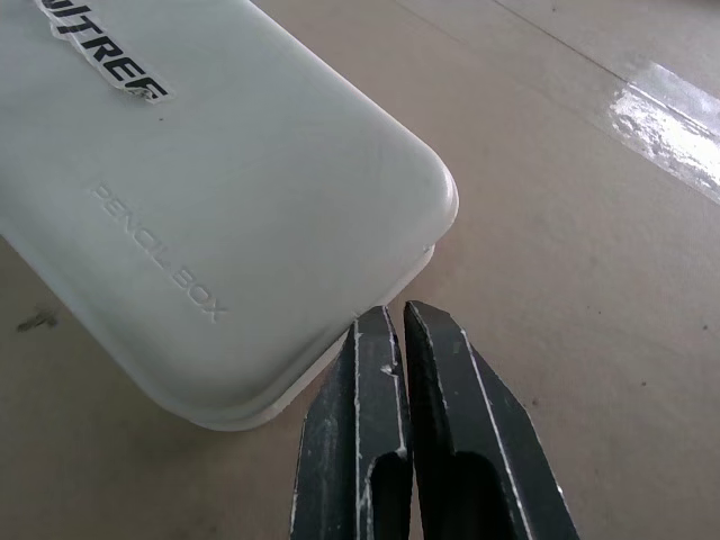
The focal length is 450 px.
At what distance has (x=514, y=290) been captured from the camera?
0.135m

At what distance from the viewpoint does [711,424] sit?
123 millimetres

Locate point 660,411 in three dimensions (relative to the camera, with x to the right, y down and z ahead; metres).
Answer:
(0.086, 0.040, 0.123)

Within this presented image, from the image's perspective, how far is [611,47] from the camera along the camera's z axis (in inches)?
8.13

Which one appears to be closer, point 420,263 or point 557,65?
point 420,263

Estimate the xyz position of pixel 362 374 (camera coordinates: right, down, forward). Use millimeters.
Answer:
(1, 16, 69)

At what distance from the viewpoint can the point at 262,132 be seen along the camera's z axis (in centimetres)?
11.2

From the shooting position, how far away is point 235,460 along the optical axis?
103 mm

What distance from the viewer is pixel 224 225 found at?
0.330 ft

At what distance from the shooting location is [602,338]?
5.18 inches

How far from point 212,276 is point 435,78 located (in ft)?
0.424

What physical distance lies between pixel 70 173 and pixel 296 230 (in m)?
0.054

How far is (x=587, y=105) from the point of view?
0.184 m

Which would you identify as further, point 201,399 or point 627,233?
point 627,233

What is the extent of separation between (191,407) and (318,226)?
0.046 meters

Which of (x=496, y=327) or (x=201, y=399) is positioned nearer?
(x=201, y=399)

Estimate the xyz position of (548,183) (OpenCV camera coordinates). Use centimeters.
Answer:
(7.0, -3.1, 15.8)

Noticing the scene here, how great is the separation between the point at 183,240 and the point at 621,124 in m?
0.179

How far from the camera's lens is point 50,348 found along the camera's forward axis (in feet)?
0.363

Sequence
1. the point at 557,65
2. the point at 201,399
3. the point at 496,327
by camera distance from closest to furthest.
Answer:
the point at 201,399 → the point at 496,327 → the point at 557,65

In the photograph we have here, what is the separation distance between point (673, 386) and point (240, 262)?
0.127 metres

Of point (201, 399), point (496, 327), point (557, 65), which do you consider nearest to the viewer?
point (201, 399)

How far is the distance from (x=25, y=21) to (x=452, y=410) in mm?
142
